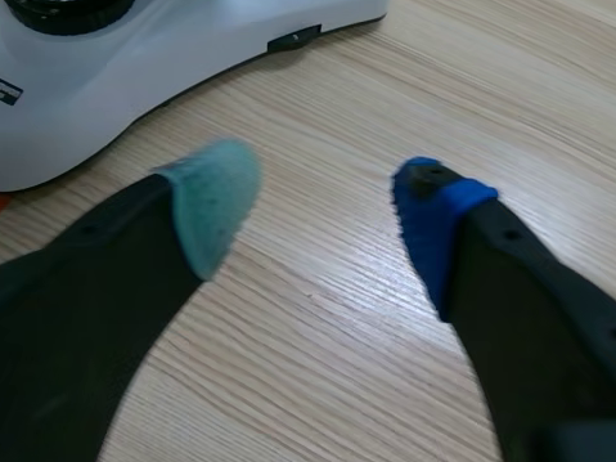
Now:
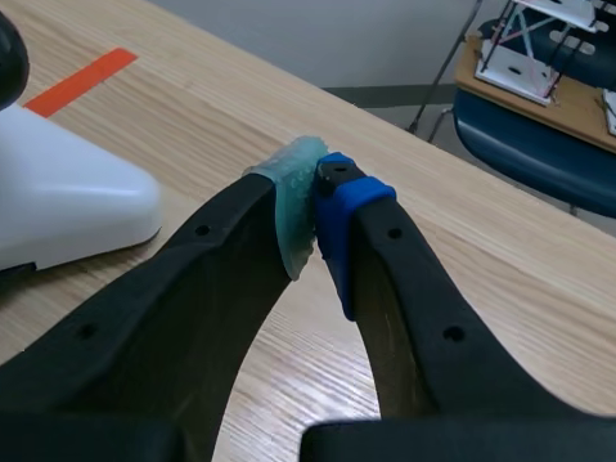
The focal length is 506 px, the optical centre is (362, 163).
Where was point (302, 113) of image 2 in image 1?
out of view
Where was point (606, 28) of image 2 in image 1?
out of view
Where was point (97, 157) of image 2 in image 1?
out of view
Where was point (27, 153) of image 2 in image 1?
out of view
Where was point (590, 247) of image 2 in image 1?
out of view
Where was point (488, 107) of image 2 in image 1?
out of view
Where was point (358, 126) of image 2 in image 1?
out of view
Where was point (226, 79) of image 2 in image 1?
out of view
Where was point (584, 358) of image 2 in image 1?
out of view
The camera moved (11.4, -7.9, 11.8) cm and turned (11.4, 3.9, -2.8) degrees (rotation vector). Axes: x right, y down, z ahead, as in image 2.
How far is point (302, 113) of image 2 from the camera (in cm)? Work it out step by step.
In image 1: out of view, so can't triangulate
Depth by eye ≈ 40.4 cm
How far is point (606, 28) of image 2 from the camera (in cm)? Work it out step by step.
In image 1: out of view, so can't triangulate
Depth by eye ≈ 108.0 cm
